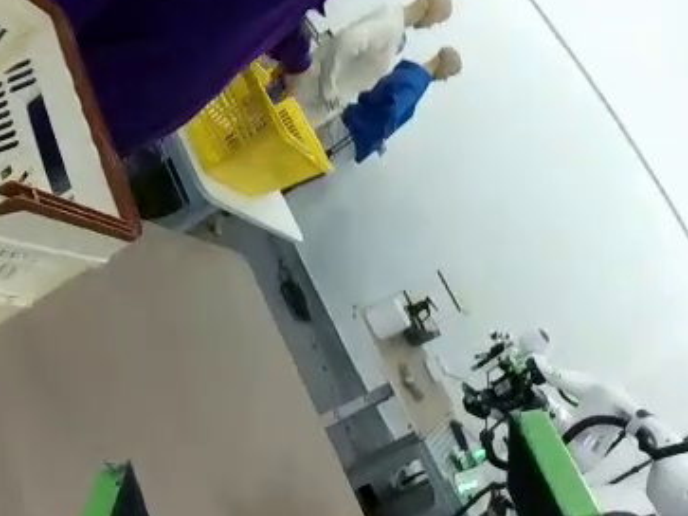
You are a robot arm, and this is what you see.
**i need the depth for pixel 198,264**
~1.0 m

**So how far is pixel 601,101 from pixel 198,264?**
~3.2 m

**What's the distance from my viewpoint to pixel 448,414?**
~2.6 m

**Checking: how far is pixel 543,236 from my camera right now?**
~3.7 m

